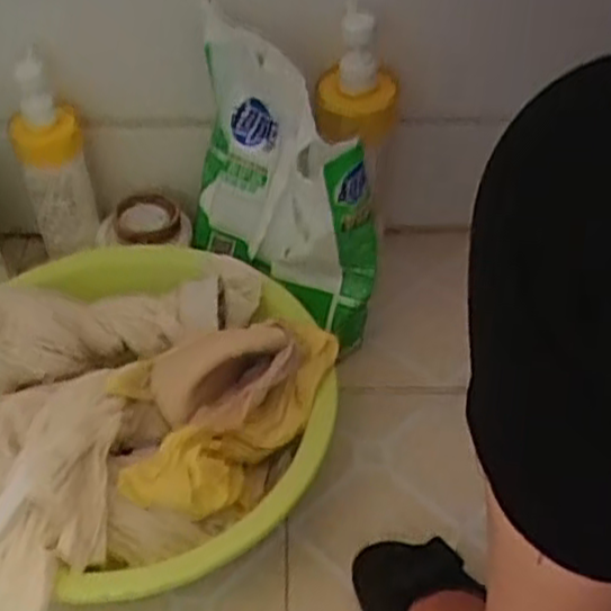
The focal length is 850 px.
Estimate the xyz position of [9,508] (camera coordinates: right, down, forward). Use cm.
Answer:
(-20.7, 14.2, 59.1)

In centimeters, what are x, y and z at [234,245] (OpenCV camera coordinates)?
(-7.4, -6.2, 88.6)

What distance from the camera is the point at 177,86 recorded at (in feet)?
2.886

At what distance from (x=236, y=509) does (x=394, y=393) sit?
262 millimetres

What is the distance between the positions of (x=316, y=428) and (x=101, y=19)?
1.621 feet

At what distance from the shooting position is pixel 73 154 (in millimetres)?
869

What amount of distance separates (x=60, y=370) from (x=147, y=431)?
113 millimetres

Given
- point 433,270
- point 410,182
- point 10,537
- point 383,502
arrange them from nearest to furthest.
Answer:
point 10,537
point 383,502
point 433,270
point 410,182

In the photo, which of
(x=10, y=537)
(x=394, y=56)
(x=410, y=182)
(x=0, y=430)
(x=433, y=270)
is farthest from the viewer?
(x=410, y=182)

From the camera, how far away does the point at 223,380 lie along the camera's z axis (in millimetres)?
653

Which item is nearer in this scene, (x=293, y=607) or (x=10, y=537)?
(x=10, y=537)

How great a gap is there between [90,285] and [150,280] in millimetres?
56

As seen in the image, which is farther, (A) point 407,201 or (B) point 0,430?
(A) point 407,201

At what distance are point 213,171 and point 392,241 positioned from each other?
25.8cm

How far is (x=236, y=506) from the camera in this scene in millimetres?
654

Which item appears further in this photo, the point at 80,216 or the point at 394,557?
the point at 80,216

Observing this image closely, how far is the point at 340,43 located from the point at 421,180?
1.325ft

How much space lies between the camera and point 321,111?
89.9cm

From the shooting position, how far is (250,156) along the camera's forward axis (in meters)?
0.860

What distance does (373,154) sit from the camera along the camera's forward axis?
3.622 ft

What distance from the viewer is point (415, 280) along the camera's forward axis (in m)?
0.970

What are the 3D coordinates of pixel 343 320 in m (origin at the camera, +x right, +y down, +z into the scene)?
(0.038, 0.015, 0.854)

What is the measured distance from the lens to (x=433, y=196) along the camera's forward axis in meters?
1.235
